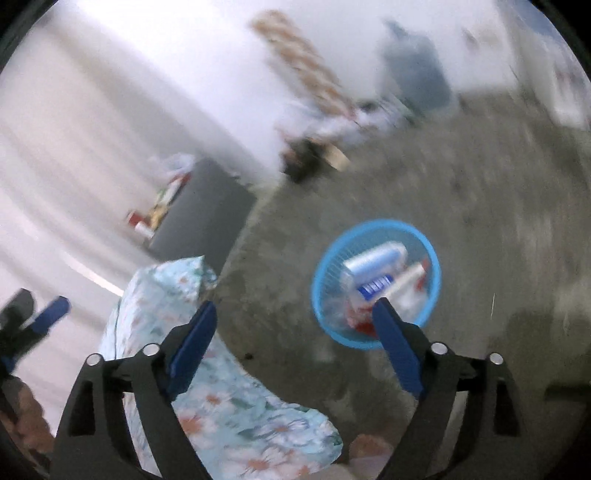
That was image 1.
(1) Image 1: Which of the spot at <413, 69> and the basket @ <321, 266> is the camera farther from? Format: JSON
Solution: {"answer": "spot at <413, 69>"}
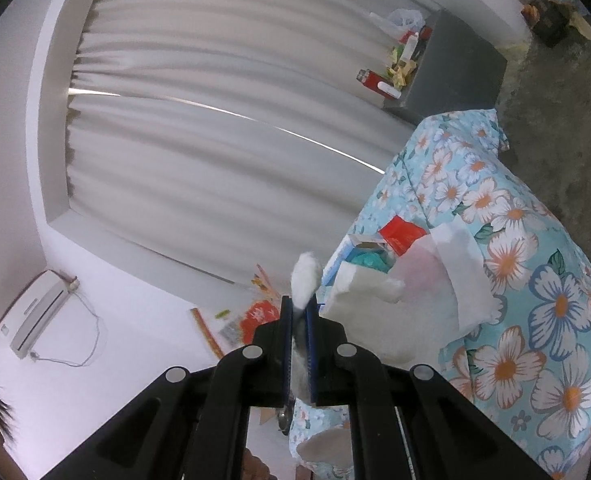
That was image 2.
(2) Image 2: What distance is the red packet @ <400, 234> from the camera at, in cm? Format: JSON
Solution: {"answer_cm": 30.8}
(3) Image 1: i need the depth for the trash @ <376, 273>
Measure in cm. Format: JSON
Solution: {"answer_cm": 40.2}
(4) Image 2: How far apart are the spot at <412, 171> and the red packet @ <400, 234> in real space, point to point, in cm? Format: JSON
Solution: {"answer_cm": 20.5}
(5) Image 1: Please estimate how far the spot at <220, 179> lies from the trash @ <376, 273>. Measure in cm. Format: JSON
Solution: {"answer_cm": 100.2}
